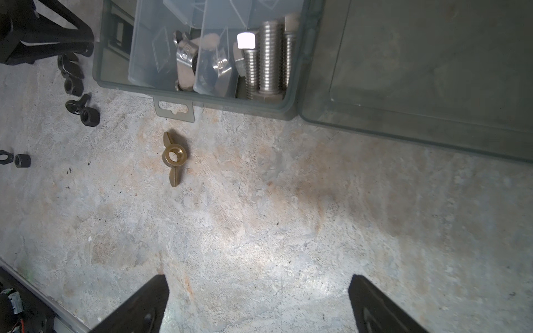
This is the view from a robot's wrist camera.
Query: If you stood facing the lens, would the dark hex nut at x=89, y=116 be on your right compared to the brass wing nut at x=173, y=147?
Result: Yes
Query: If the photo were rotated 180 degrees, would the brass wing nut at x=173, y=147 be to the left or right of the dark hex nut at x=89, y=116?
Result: Left
